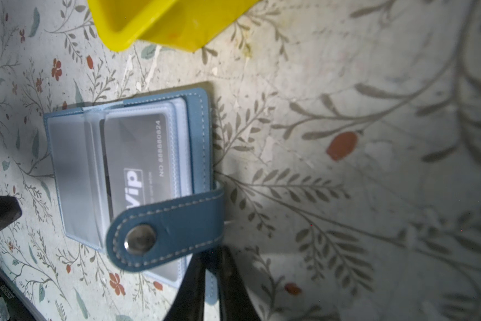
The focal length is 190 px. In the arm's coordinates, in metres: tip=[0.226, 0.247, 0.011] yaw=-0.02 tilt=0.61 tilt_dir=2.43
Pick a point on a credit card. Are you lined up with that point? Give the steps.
Credit card: pixel (139, 178)
Going straight down, the gripper lands at: (214, 258)
Offset right in the picture ≈ -0.044 m
Offset up in the picture ≈ 0.035 m
Picture right, in the arm's axes = (cos(yaw), sin(yaw)) = (cos(-0.02), sin(-0.02)) = (1.000, -0.020)
Picture up, in the arm's axes = (-sin(yaw), cos(yaw)) = (0.020, 1.000)
Move = offset right * picture right + offset up * picture up = -0.044 * (1.000, -0.020) + 0.035 * (0.020, 1.000) = (-0.043, 0.036) m
Target = tip + move = (0.226, 0.247) + (-0.043, 0.036) = (0.183, 0.283) m
Distance to move = sqrt((-0.043)^2 + 0.036^2) = 0.056 m
Lined up (within 0.02 m)? 0.056 >= 0.02, so no
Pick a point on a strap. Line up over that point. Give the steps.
Strap: pixel (193, 217)
Going straight down, the gripper lands at: (214, 258)
Offset right in the picture ≈ 0.003 m
Offset up in the picture ≈ 0.030 m
Picture right, in the arm's axes = (cos(yaw), sin(yaw)) = (cos(-0.02), sin(-0.02)) = (1.000, -0.020)
Picture up, in the arm's axes = (-sin(yaw), cos(yaw)) = (0.020, 1.000)
Move = offset right * picture right + offset up * picture up = 0.003 * (1.000, -0.020) + 0.030 * (0.020, 1.000) = (0.004, 0.030) m
Target = tip + move = (0.226, 0.247) + (0.004, 0.030) = (0.230, 0.277) m
Distance to move = sqrt(0.004^2 + 0.030^2) = 0.030 m
Lined up before moving (within 0.02 m)? 0.030 >= 0.02, so no
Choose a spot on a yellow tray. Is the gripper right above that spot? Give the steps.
Yellow tray: pixel (123, 14)
Going straight down, the gripper lands at: (214, 258)
Offset right in the picture ≈ -0.017 m
Offset up in the picture ≈ 0.098 m
Picture right, in the arm's axes = (cos(yaw), sin(yaw)) = (cos(-0.02), sin(-0.02)) = (1.000, -0.020)
Picture up, in the arm's axes = (-sin(yaw), cos(yaw)) = (0.020, 1.000)
Move = offset right * picture right + offset up * picture up = -0.017 * (1.000, -0.020) + 0.098 * (0.020, 1.000) = (-0.015, 0.098) m
Target = tip + move = (0.226, 0.247) + (-0.015, 0.098) = (0.211, 0.345) m
Distance to move = sqrt((-0.015)^2 + 0.098^2) = 0.099 m
Lined up (within 0.02 m)? 0.099 >= 0.02, so no
